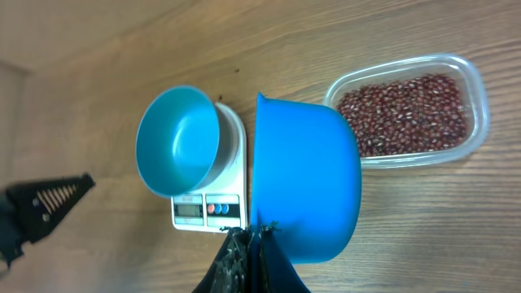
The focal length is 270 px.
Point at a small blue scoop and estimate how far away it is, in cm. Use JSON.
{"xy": [306, 195], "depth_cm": 9.7}
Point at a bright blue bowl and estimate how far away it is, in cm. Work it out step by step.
Position in the image: (181, 145)
Edge pixels: (170, 89), (189, 191)
Apparent size = √((189 - 170)² + (191 - 89)²) = 104 px
Actual size ≈ 16.3 cm
Distance from the camera = focal length · actual size / apparent size = 270 · 16.3 / 104 = 42.3 cm
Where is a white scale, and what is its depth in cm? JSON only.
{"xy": [208, 208], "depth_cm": 44.4}
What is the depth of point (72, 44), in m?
0.718
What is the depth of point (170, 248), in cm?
49.3
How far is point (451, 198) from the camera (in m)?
0.311
